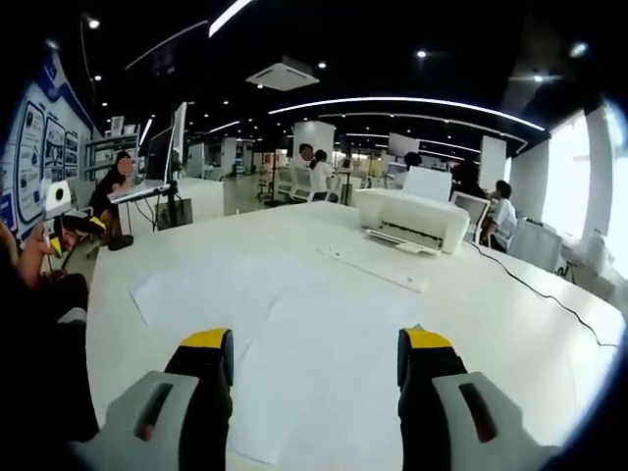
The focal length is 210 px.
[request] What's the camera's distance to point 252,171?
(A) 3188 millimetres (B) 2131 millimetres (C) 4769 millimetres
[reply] C
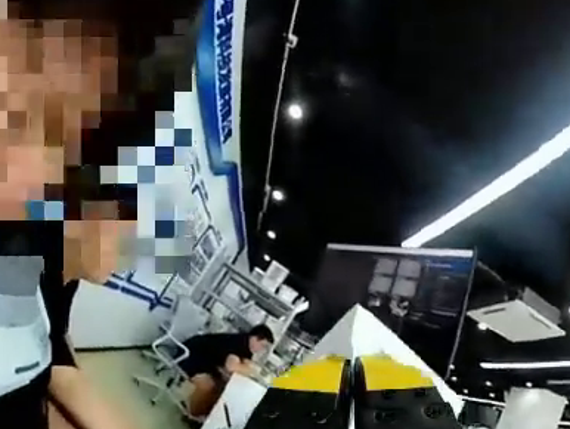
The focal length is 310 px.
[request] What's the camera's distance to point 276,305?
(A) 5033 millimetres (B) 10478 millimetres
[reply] A
